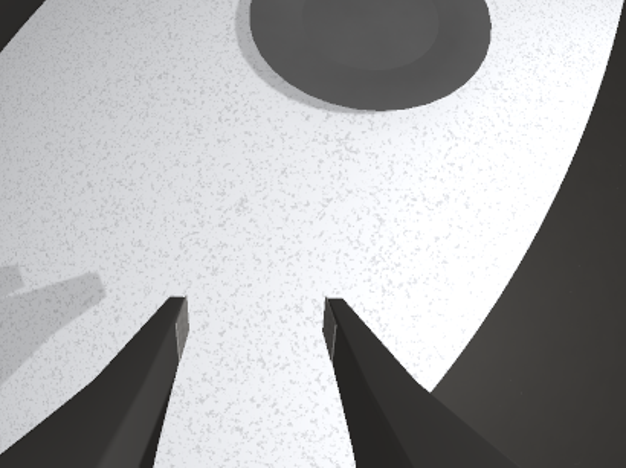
What depth would a depth sensor at the camera report for the plate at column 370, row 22? Use metres.
=> 0.395
What depth would a depth sensor at the camera report for the surface at column 548, row 41? Use metres.
=> 0.348
What depth would a depth sensor at the camera report for the surface at column 570, row 127? Use metres.
=> 0.320
What depth would a depth sensor at the camera report for the surface at column 81, row 209? Use metres.
=> 0.411
Estimate how far the plate sits to the left or right of the gripper tips. Use metres. Use signs: + is right.
=> 0.123
Which way should the end effector shift to line up with the surface at column 81, row 209, left or right?
=> left
